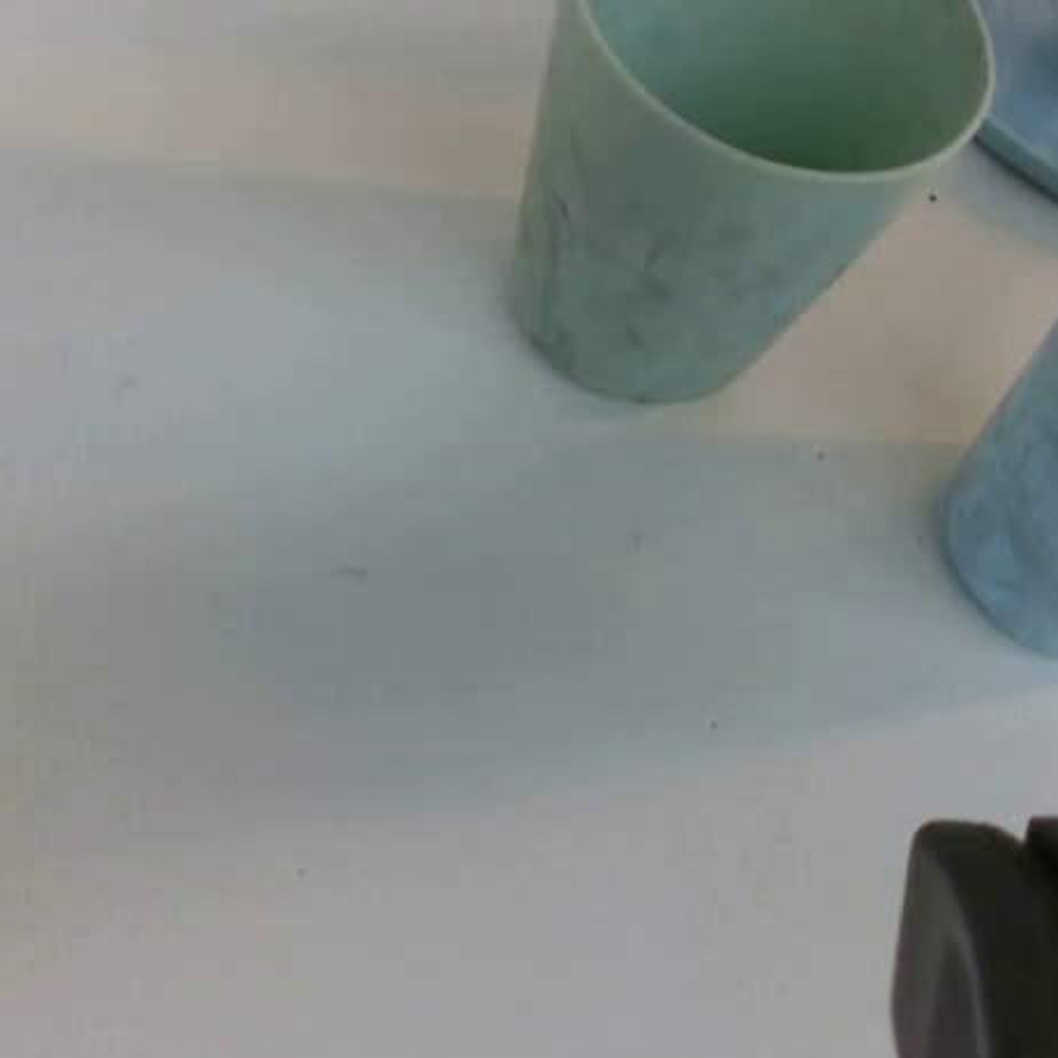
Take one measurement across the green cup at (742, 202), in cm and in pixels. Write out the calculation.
Physical size ≈ 7.8 cm
Opposite edges: (520, 202), (906, 202)
Size in the image = 906 - 520 = 386 px
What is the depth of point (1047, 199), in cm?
36.7
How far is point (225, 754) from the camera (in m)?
0.26
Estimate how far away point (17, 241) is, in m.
0.31
